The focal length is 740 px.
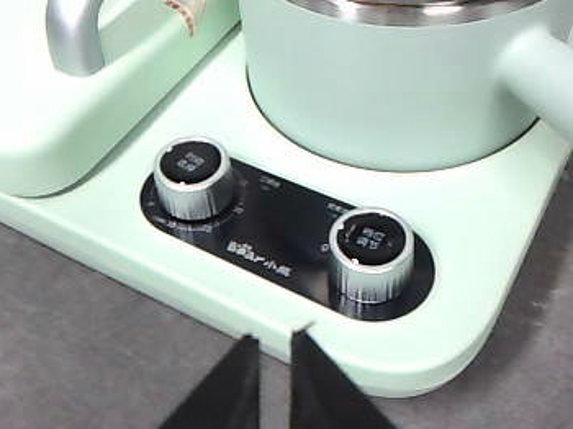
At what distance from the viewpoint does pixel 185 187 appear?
305 mm

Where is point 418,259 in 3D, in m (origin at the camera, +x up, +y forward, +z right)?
(-0.018, 0.298, 0.053)

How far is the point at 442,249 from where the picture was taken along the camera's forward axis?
0.997 feet

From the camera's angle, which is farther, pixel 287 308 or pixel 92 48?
pixel 92 48

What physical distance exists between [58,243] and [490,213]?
191 millimetres

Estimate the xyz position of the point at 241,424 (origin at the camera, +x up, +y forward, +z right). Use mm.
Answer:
(-27, 95, -6)

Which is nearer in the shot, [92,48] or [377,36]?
[377,36]

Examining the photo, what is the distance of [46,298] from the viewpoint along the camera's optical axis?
0.359 meters

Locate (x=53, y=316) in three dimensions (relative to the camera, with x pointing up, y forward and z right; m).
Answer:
(-0.049, 0.352, -0.111)

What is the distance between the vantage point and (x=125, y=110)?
0.341 meters

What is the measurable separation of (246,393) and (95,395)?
0.245 metres

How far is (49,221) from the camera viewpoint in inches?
12.81

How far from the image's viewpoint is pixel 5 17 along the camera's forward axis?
0.360 meters

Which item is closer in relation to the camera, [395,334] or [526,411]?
[395,334]

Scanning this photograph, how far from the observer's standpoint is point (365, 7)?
26.9cm

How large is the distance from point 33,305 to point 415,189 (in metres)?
0.189

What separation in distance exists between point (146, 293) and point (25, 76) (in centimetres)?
11.6

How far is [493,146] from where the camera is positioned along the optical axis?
1.083ft

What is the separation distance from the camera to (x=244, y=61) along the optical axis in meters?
0.383

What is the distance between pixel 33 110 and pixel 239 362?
0.244 m

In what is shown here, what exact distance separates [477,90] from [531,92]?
22mm

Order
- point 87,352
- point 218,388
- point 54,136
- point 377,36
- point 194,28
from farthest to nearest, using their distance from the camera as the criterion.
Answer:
point 194,28 → point 87,352 → point 54,136 → point 377,36 → point 218,388

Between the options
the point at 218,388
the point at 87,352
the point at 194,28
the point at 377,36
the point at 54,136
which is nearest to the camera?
the point at 218,388
